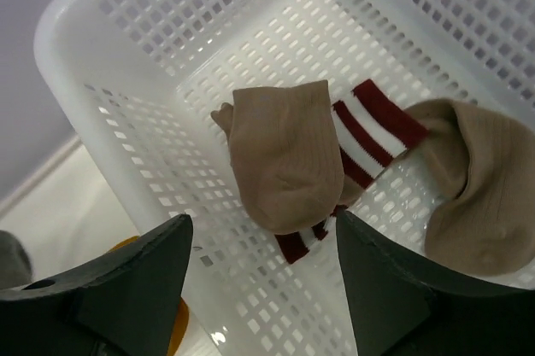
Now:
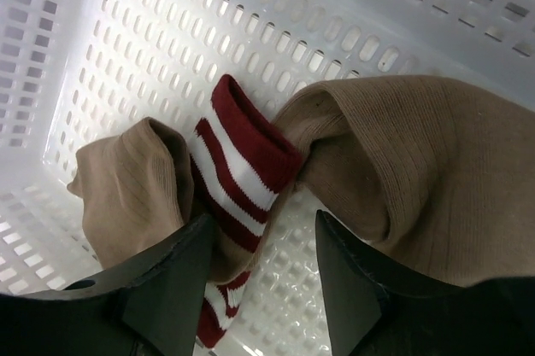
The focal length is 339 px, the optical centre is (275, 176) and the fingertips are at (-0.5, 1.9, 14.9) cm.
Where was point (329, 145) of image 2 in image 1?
[435, 136]
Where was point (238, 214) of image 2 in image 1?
[364, 160]
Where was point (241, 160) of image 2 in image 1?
[379, 127]
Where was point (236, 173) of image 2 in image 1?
[374, 134]
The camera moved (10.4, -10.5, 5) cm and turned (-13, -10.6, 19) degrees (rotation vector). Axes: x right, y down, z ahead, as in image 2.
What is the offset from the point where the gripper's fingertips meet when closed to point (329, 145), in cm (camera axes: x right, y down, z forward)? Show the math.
In image 1: (435, 136)
Lens distortion: small
Corrected for the turn = (435, 136) rotated by (13, 10.6, -19) degrees = (495, -27)
Disparity in y = -27 - 145 = -172 px
Pixels from centre = -27 - 176 = -203 px
Depth = (focal length * move down - pixels from centre * move ahead) / disparity = (339 * (-10.5) - (-203) * 5) / (-172) = (-3559.5 - (-1015)) / (-172) = -2544.5 / (-172) = 14.8 cm
Right of the camera = (x - centre x) * depth / focal length = (329 - 275) * 14.8 / 339 = 2.4 cm
Down from the camera = (y - centre y) * depth / focal length = (145 - 176) * 14.8 / 339 = -1.4 cm
Offset = (right, down, depth) - fingertips = (2.4, -1.4, 14.8) - (-0.5, 1.9, 14.9) = (2.9, -3.3, -0.1) cm
If I closed now, would that point be between the fingertips? no
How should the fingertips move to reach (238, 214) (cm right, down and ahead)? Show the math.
In image 1: (364, 160)
Lens distortion: small
Corrected for the turn = (364, 160) rotated by (13, 10.6, -19) degrees = (416, 35)
Disparity in y = 35 - 214 = -179 px
Pixels from centre = 35 - 176 = -141 px
Depth = (focal length * move down - pixels from centre * move ahead) / disparity = (339 * (-10.5) - (-141) * 5) / (-179) = (-3559.5 - (-705)) / (-179) = -2854.5 / (-179) = 15.9 cm
Right of the camera = (x - centre x) * depth / focal length = (238 - 275) * 15.9 / 339 = -1.7 cm
Down from the camera = (y - centre y) * depth / focal length = (214 - 176) * 15.9 / 339 = 1.8 cm
Offset = (right, down, depth) - fingertips = (-1.7, 1.8, 15.9) - (-0.5, 1.9, 14.9) = (-1.2, -0.1, 1.0) cm
If I closed now, would that point be between the fingertips? maybe
